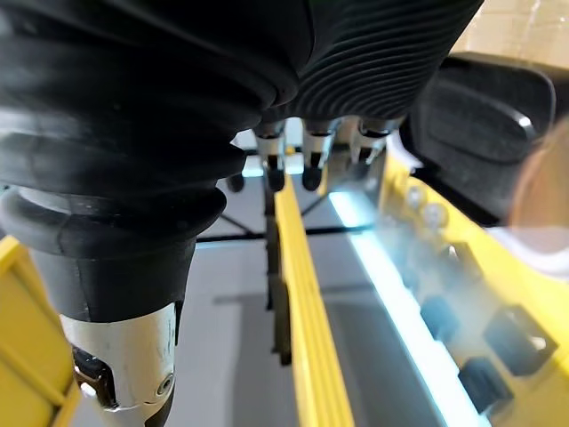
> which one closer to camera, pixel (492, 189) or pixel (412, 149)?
pixel (492, 189)
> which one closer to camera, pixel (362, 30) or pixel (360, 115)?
pixel (362, 30)
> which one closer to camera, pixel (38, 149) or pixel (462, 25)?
pixel (38, 149)
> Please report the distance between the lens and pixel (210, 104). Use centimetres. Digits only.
5.0
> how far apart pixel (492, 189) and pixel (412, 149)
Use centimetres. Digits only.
15.0
